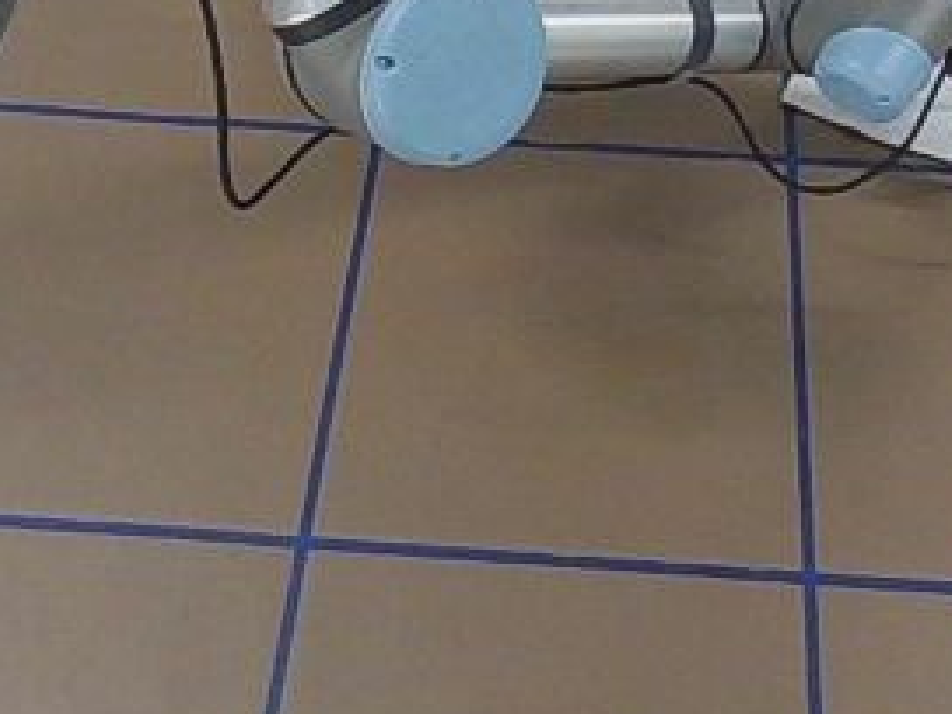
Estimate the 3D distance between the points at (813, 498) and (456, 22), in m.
0.551
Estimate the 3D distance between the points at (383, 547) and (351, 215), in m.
0.317
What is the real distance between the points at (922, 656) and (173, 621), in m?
0.567
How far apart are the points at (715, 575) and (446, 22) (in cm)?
53.4
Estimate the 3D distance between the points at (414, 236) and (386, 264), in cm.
3.9
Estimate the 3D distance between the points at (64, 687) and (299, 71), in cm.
54.4
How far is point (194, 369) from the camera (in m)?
1.107
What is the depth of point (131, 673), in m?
0.963
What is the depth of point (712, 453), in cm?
106.2
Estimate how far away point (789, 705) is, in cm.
95.3
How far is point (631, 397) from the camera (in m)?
1.092
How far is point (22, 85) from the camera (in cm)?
127.8
